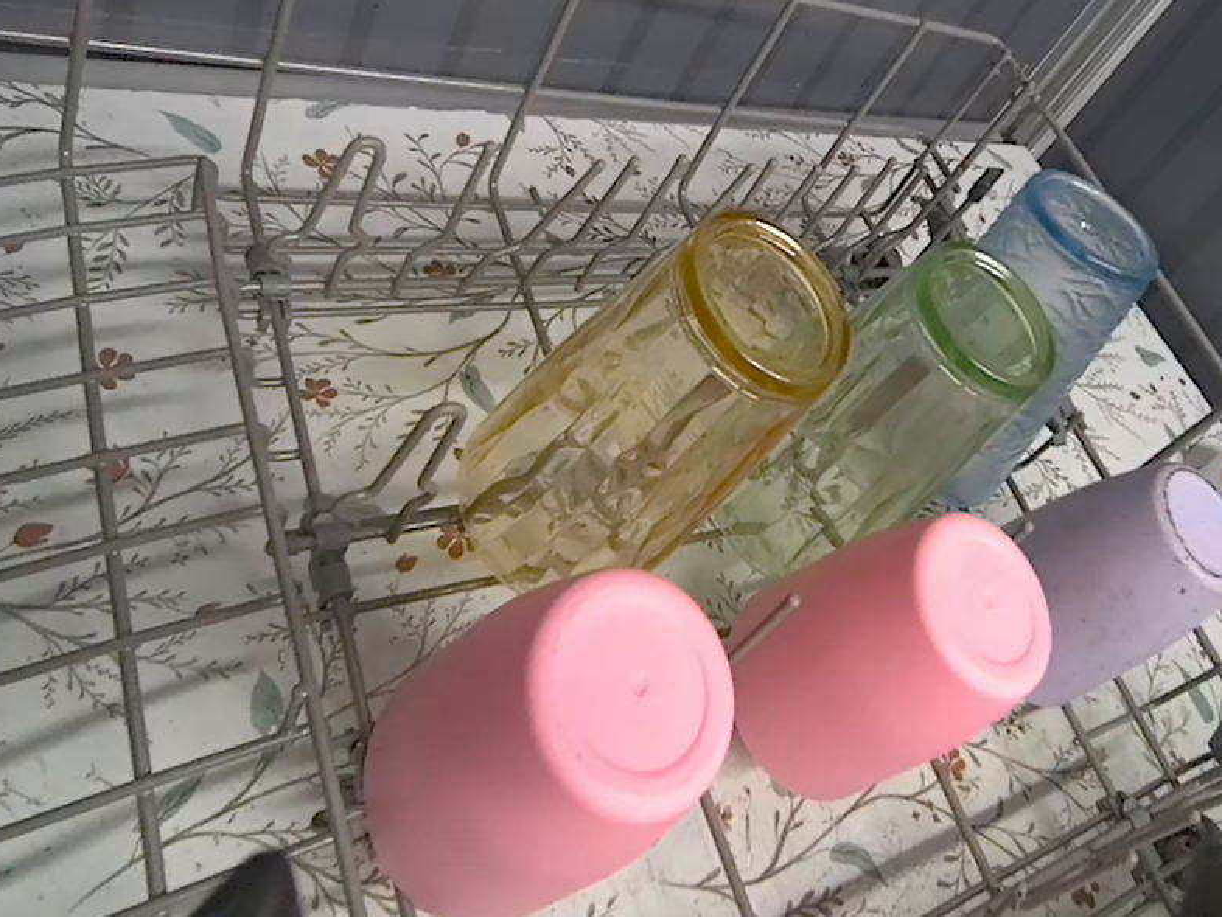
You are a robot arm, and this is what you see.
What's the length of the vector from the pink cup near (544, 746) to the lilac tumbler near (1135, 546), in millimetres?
265 millimetres

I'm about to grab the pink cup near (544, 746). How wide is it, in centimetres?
6.7 centimetres

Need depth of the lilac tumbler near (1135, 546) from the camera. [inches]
16.3 inches

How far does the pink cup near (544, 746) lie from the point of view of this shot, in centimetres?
24.5 centimetres

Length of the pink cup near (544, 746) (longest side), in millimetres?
117 millimetres

